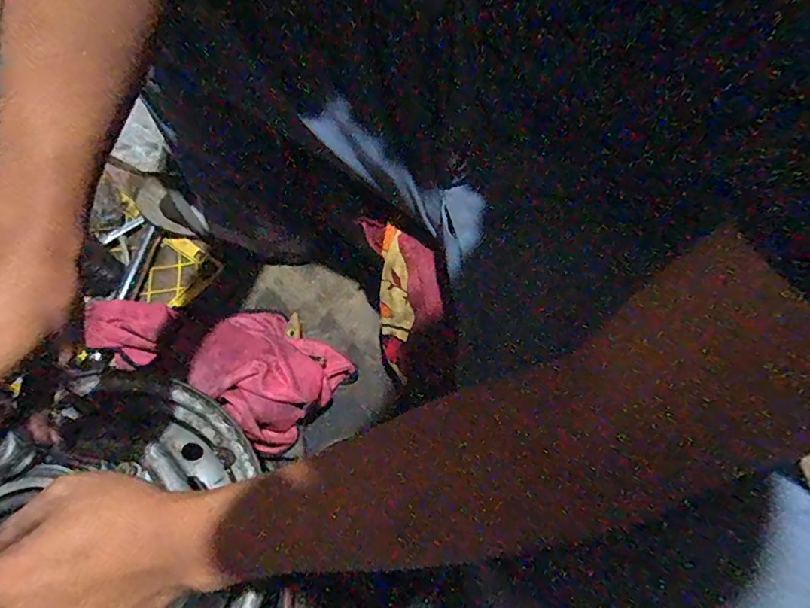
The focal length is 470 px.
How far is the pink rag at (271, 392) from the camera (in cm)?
64.0
